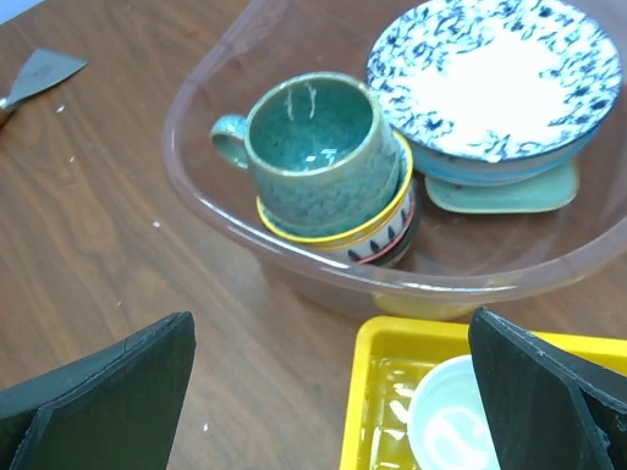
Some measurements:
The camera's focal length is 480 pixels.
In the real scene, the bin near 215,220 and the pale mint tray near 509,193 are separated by 26.1 centimetres, point to point.
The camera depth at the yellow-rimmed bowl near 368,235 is 34.0 centimetres.
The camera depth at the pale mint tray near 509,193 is 41.7 centimetres.
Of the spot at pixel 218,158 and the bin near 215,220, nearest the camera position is the bin near 215,220.
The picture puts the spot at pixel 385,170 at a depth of 32.2 centimetres.
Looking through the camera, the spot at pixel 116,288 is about 47.0 centimetres away.
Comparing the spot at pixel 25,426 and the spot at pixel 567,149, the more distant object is the spot at pixel 567,149.
